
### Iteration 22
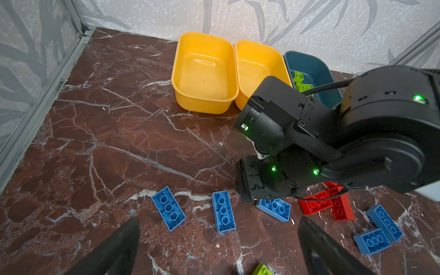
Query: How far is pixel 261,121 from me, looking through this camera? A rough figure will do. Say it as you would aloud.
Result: Seventeen centimetres
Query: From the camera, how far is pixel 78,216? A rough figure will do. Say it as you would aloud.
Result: Twenty-six centimetres

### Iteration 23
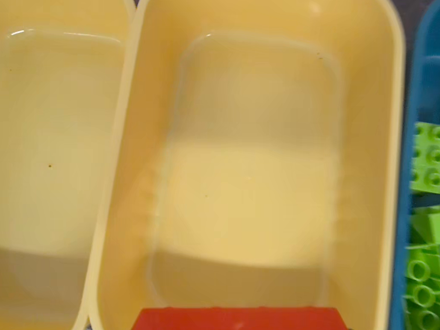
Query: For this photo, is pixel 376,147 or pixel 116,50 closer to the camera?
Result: Pixel 376,147

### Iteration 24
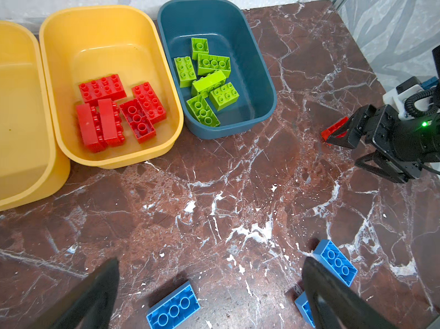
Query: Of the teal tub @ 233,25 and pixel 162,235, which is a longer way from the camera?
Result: The teal tub @ 233,25
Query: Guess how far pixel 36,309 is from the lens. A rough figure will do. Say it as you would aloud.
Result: Twenty-two centimetres

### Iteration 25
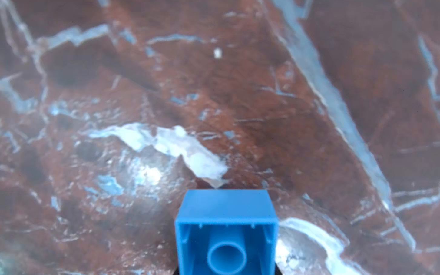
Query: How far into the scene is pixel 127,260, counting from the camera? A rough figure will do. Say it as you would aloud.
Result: Nine centimetres
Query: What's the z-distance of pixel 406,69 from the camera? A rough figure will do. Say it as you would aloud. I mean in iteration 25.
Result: Seven centimetres
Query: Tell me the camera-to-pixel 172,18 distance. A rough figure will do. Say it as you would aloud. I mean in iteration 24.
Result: Thirty-four centimetres
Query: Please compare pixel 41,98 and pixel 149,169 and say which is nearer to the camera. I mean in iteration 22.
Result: Pixel 149,169
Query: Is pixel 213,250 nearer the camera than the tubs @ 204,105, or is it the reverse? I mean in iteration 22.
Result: Pixel 213,250
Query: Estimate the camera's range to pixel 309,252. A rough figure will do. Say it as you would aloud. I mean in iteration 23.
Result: Twenty-one centimetres
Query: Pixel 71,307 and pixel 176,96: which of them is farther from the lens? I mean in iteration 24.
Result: Pixel 176,96
